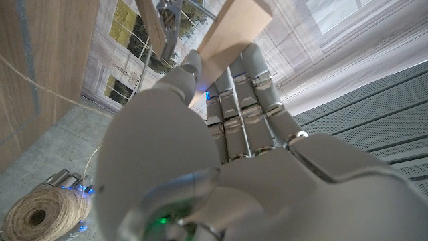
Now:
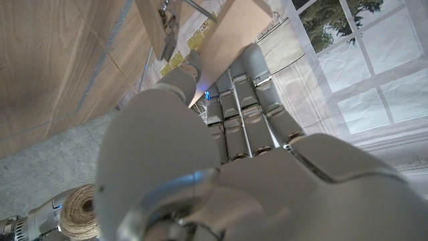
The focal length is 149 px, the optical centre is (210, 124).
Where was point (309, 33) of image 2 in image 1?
out of view
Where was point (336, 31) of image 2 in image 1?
out of view
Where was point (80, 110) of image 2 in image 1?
[41, 109]
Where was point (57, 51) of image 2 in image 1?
out of view
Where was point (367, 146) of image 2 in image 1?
[338, 42]
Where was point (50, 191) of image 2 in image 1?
hidden
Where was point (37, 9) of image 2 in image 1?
out of view
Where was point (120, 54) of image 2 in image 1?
[46, 24]
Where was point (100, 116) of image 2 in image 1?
[69, 110]
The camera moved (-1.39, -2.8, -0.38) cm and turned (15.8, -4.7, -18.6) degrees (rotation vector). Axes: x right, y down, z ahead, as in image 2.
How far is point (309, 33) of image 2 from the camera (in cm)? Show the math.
Same point in image 1: out of view, so can't triangulate
Depth ≈ 40.9 cm
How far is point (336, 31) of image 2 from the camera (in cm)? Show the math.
Same point in image 1: out of view, so can't triangulate
Depth ≈ 38.5 cm
